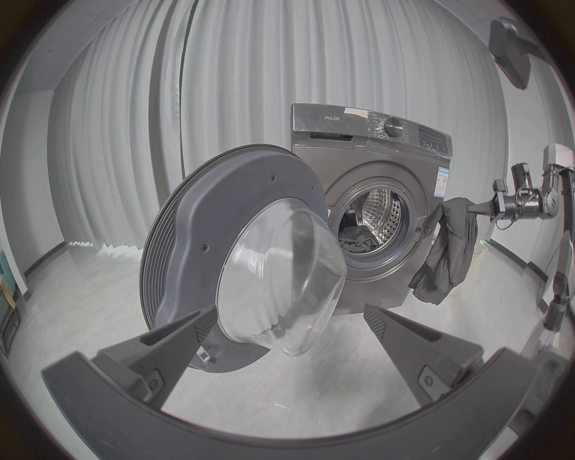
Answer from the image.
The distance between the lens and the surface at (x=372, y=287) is 599 millimeters.
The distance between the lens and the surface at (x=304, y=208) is 279 millimeters.
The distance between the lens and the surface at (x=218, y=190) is 152 millimeters.
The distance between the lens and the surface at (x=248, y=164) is 175 millimeters.
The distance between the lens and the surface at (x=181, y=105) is 715 millimeters.
